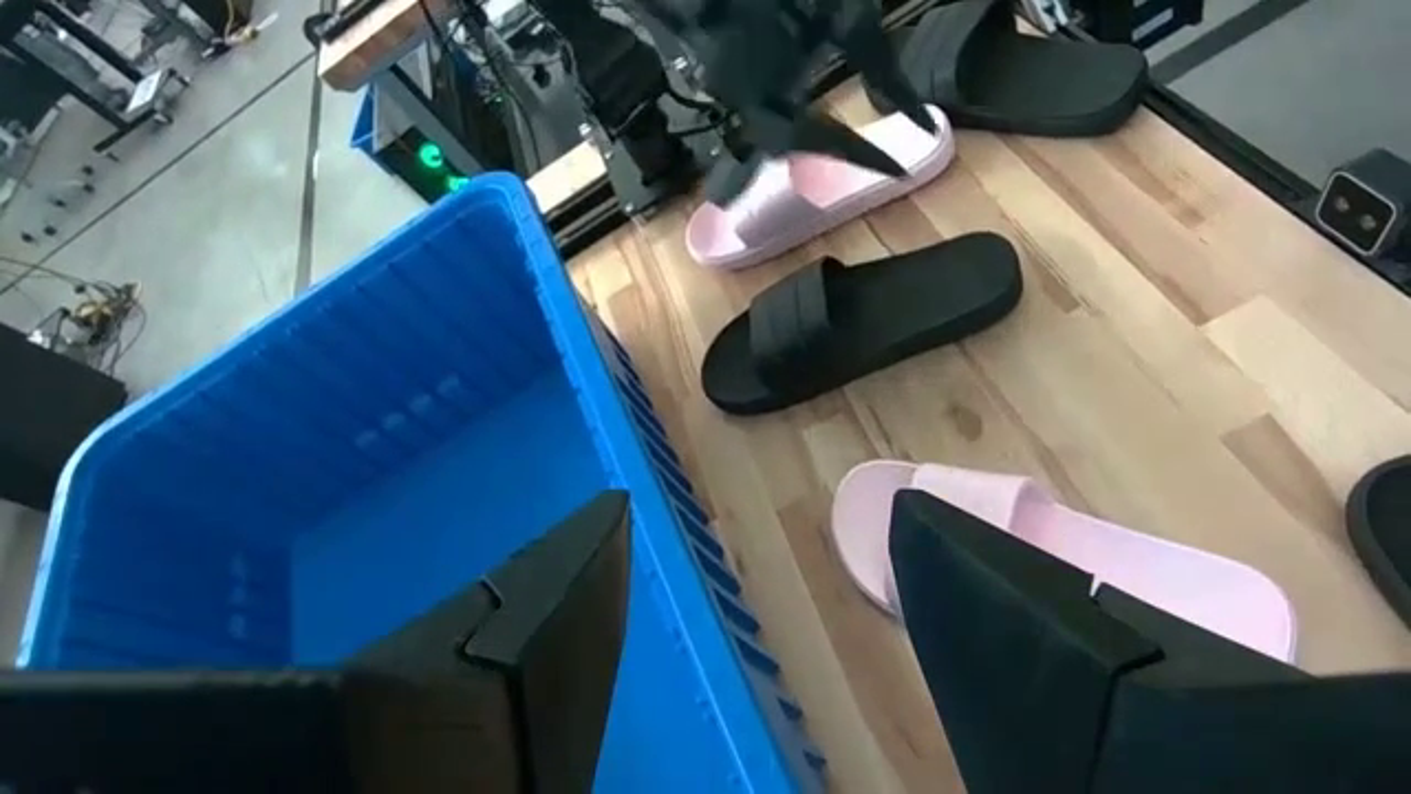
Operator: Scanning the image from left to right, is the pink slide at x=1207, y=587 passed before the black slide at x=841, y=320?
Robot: No
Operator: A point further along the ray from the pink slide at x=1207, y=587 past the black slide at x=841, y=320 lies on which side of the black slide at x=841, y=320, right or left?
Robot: Left
